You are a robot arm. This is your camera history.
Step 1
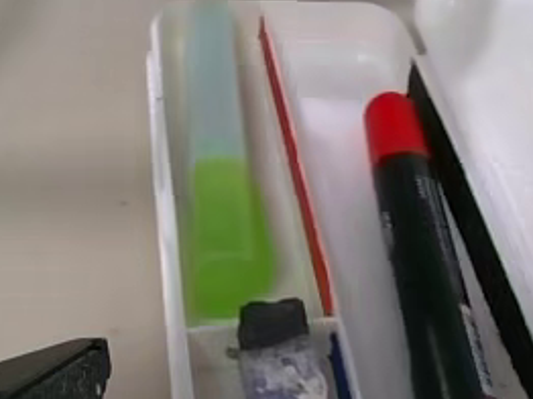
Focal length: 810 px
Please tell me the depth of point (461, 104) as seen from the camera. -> 23 centimetres
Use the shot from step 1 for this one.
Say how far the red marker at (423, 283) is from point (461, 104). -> 6 centimetres
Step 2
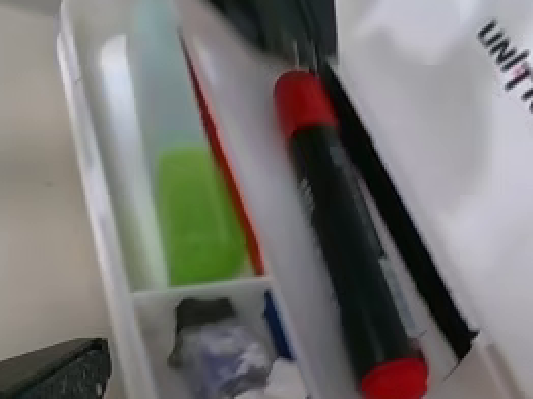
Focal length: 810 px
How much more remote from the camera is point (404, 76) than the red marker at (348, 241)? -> 3 centimetres
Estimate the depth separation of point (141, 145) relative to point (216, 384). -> 6 centimetres
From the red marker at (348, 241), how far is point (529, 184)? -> 5 centimetres
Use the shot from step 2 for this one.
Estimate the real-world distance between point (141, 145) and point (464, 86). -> 9 centimetres
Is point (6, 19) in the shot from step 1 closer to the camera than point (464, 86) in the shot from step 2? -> No
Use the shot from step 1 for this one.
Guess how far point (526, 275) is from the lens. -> 19 centimetres
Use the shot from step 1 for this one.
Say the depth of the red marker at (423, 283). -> 19 centimetres
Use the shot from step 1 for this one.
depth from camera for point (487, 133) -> 22 centimetres
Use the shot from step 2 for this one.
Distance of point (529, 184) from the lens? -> 20 centimetres
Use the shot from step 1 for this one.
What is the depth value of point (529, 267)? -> 19 centimetres
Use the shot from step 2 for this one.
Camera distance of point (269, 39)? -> 18 centimetres
